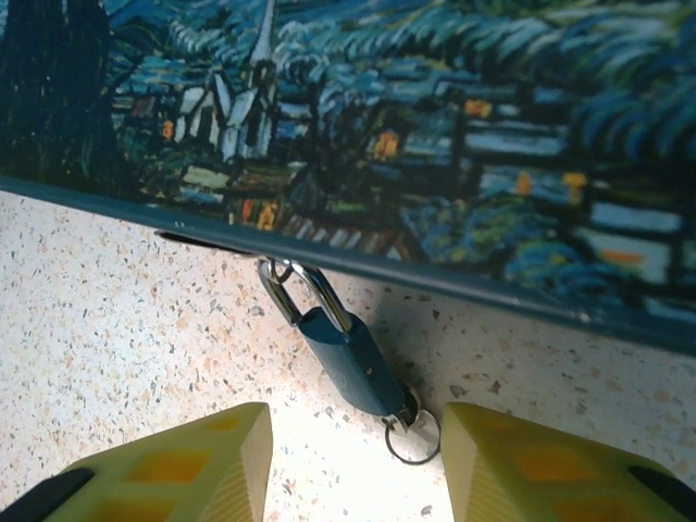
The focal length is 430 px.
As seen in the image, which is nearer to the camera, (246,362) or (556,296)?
(556,296)

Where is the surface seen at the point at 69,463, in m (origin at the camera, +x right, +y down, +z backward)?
(-0.126, 0.089, -0.189)

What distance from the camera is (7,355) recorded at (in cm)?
22.0

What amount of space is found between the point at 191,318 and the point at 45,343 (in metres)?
0.10

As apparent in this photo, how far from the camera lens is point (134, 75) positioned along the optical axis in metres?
0.07

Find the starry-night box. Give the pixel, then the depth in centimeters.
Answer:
[435, 120], 4.4 centimeters

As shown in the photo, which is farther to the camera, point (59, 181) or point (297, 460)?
point (297, 460)

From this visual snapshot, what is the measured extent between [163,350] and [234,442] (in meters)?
0.11

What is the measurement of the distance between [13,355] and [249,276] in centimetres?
15.9

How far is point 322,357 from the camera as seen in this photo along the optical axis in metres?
0.10

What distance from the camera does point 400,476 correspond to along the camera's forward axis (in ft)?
0.39

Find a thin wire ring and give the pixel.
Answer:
[413, 437]

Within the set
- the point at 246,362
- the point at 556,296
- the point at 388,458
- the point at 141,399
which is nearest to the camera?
the point at 556,296

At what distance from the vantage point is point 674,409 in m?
0.09

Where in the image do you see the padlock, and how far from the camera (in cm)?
(350, 364), 9.8 cm

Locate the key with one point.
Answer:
(402, 407)

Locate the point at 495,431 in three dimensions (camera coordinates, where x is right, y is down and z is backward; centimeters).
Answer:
(2.6, 3.0, -7.6)

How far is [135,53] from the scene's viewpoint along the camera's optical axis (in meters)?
0.07

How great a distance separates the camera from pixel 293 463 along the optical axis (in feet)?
0.45

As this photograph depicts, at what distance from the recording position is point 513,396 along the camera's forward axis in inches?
4.24

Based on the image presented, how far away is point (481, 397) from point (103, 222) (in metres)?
0.17
